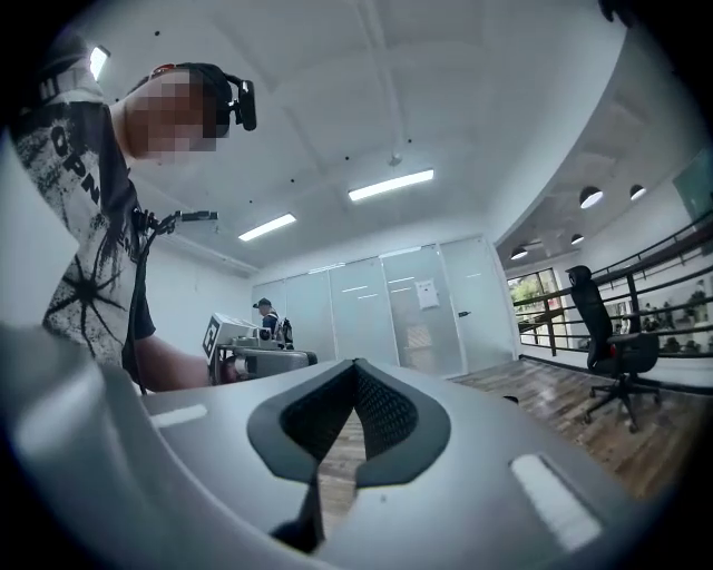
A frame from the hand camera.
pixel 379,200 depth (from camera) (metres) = 3.40
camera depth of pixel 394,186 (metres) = 2.16
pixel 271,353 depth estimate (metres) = 0.16
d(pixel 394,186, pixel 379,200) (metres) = 1.30
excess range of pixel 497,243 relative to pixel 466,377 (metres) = 0.48
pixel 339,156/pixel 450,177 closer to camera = pixel 339,156
